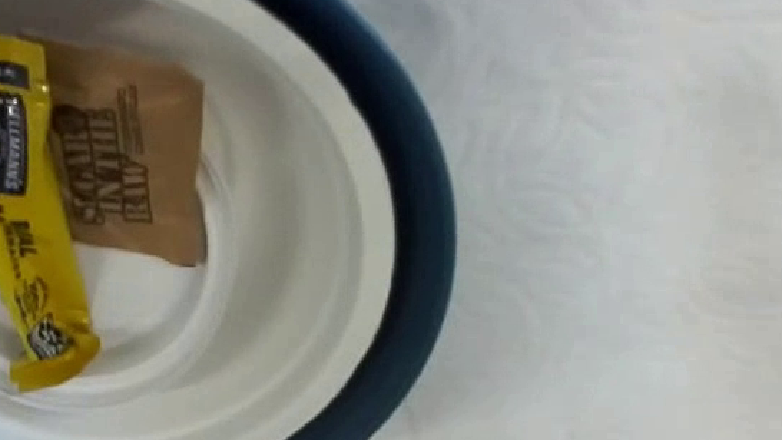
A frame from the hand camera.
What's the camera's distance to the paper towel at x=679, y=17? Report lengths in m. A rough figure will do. about 0.28 meters
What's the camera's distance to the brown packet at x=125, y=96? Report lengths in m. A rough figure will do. about 0.26 meters
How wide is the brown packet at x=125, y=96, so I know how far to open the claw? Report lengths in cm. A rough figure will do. about 4 centimeters
